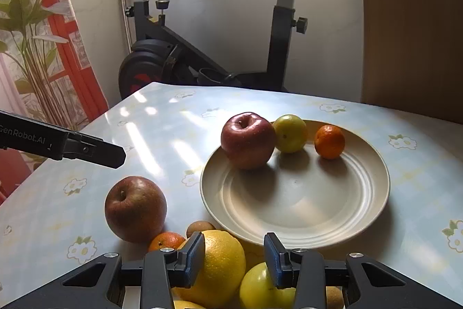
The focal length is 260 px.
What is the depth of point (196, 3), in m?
1.004
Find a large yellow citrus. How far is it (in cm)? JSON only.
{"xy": [220, 268], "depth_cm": 16.9}
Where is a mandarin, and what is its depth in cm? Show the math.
Location: (329, 141)
Edges: (329, 124), (329, 160)
Size in pixels = 160 - 124 = 36 px
True size ~ 4.2 cm
Distance from the camera = focal length * true size / size in pixels = 260 * 4.2 / 36 = 30.3 cm
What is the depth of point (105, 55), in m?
1.119
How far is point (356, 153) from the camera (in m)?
0.281
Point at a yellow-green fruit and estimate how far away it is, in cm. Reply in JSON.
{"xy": [263, 287], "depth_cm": 15.7}
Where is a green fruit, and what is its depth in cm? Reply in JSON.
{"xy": [291, 133], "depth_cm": 29.4}
